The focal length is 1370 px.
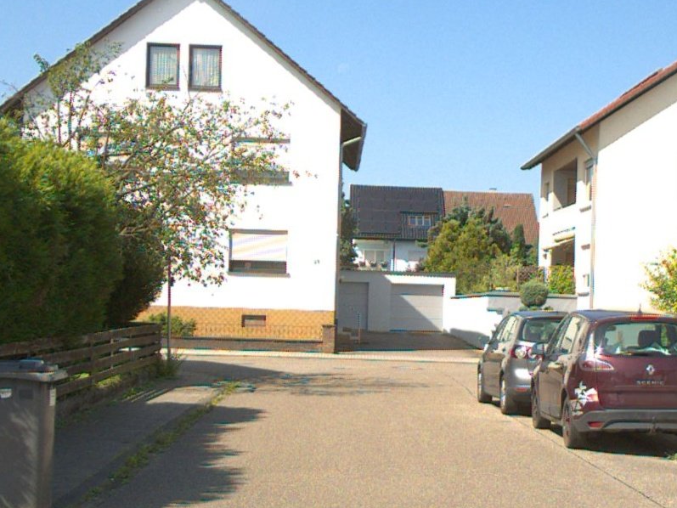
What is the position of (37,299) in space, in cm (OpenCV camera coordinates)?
(-344, 50, 1588)

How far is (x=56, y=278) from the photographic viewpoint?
625 inches

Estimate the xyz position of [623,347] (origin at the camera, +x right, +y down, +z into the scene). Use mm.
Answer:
(3382, 1057, 16148)

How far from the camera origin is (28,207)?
14738 mm

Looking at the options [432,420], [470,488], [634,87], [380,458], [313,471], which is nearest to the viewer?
[470,488]

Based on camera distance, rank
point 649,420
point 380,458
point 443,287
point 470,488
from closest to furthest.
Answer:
point 470,488 < point 380,458 < point 649,420 < point 443,287

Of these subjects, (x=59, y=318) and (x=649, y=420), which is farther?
(x=59, y=318)

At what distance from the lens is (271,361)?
35.3 m

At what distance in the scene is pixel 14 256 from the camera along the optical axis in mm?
14608

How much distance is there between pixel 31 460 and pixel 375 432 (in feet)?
24.6

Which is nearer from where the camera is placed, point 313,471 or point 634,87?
point 313,471

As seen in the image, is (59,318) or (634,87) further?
(634,87)

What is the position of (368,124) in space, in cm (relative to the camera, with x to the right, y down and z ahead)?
(96, -392, 4384)

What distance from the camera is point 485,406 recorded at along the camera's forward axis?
22.4m

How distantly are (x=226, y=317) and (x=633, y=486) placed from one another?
32.3 meters

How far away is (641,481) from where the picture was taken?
1290cm

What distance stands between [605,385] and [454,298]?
45990 millimetres

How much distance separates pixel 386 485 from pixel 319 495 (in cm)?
85

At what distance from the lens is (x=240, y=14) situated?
145ft

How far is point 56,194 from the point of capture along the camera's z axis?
52.2ft

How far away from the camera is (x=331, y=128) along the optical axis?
44.4m

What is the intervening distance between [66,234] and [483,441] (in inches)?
211

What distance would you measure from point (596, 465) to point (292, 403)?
28.2 feet
